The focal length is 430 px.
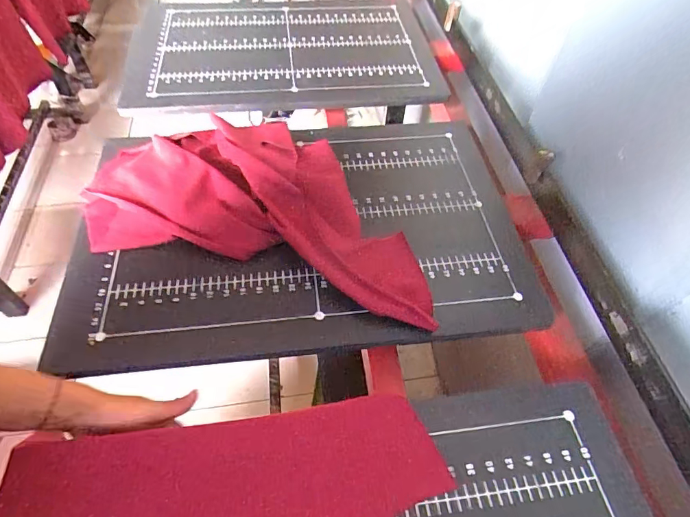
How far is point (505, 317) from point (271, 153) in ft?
1.300

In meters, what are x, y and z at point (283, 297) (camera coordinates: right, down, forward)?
(-0.076, 0.048, 0.540)

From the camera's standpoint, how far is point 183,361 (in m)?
0.496

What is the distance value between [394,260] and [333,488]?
0.890ft

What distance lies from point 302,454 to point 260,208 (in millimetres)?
308

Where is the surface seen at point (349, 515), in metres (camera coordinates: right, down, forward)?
(0.004, 0.236, 0.398)

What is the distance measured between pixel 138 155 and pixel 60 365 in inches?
13.09

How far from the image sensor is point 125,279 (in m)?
0.543

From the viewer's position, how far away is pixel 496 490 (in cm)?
41.3

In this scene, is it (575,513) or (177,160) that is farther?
(177,160)

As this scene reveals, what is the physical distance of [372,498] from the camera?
0.405 m

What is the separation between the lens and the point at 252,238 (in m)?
0.558

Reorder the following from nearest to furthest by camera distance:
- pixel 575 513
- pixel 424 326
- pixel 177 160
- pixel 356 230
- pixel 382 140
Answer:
pixel 575 513 < pixel 424 326 < pixel 356 230 < pixel 177 160 < pixel 382 140

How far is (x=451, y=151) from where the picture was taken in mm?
720

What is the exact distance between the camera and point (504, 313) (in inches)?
21.16

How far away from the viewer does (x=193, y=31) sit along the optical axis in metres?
1.002

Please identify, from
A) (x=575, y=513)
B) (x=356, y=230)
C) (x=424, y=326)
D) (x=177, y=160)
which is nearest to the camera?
(x=575, y=513)

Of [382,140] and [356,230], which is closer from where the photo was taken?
[356,230]

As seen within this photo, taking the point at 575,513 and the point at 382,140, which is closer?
the point at 575,513

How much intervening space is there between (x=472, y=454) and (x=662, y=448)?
21.9cm

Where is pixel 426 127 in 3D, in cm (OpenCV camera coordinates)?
(14.0, -22.7, 74.9)

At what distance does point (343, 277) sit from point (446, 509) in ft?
0.883

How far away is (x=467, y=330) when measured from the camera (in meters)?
0.525
